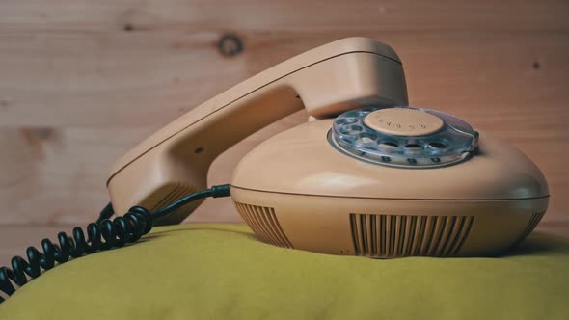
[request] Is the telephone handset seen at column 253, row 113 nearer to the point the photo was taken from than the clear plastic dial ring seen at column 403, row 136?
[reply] no
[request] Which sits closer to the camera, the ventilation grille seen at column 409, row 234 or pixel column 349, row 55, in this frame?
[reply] the ventilation grille seen at column 409, row 234
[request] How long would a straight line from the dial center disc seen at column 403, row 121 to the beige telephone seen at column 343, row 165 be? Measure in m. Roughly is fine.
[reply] 0.05 meters
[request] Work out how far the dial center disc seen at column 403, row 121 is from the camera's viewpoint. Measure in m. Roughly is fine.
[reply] 0.48 meters
